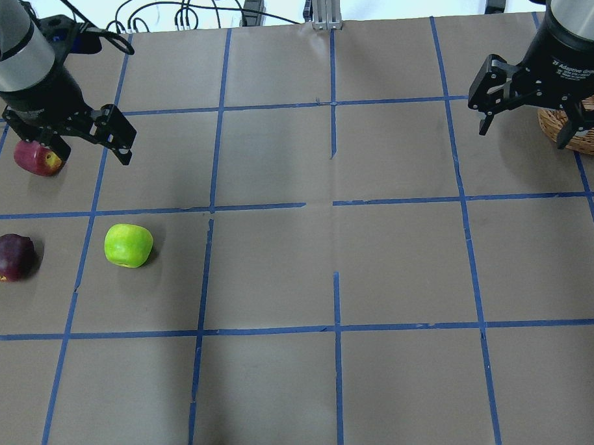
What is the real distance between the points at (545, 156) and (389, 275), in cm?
40.0
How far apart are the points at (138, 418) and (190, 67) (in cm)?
73.5
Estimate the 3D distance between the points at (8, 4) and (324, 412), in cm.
66.8
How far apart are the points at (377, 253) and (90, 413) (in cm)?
55.4
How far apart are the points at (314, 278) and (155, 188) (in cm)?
37.7
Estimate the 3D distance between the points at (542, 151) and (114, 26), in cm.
107.9
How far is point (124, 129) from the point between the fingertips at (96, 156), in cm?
8.9
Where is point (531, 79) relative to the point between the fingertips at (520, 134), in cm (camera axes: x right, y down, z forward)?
-2.9, -4.1, -9.1
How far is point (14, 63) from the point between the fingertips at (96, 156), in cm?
20.8
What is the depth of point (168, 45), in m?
1.086
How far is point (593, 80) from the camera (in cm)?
42.1
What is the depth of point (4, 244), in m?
0.811
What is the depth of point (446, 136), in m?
0.937
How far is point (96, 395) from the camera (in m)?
0.766
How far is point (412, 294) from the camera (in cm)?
80.1
